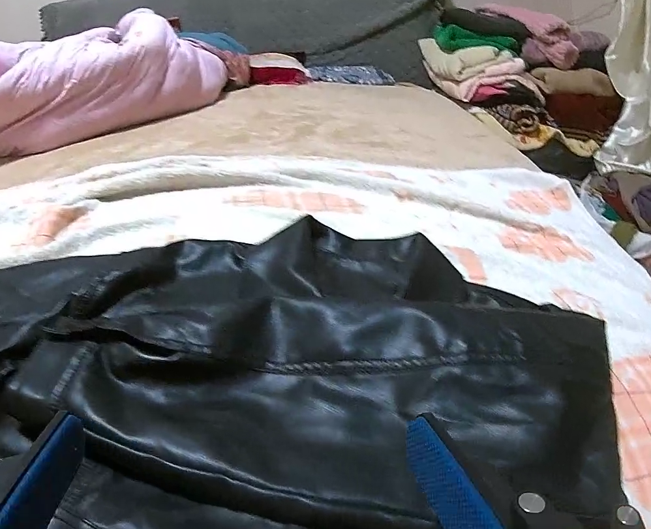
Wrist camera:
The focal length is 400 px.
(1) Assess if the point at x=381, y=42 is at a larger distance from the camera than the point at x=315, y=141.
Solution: Yes.
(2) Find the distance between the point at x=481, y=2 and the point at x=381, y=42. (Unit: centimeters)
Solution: 69.6 cm.
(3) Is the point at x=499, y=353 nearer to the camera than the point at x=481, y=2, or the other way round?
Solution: The point at x=499, y=353.
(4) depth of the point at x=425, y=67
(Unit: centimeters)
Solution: 175.5 cm.
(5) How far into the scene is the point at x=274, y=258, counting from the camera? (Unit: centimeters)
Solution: 34.6 cm.
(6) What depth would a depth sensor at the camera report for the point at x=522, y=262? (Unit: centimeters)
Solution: 43.0 cm.
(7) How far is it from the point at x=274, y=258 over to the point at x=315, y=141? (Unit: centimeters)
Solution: 50.9 cm.
